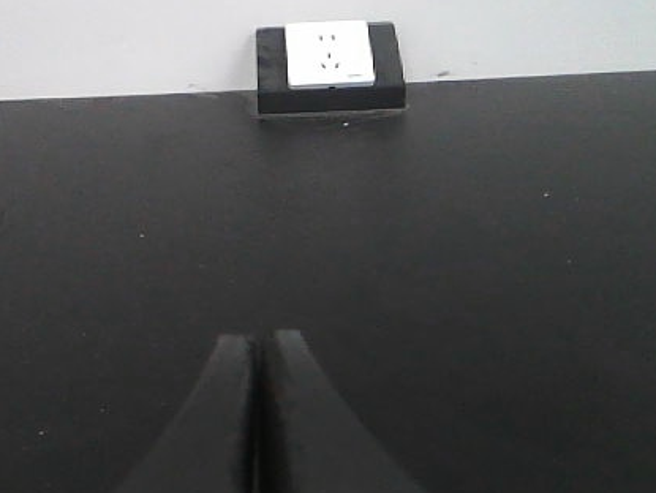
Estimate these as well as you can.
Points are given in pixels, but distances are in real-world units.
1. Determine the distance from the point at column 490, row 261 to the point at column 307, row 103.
31.3 cm
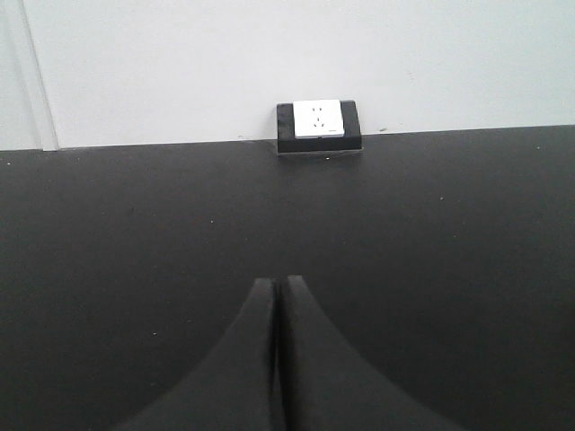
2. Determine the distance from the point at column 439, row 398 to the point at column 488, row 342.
7.2 cm
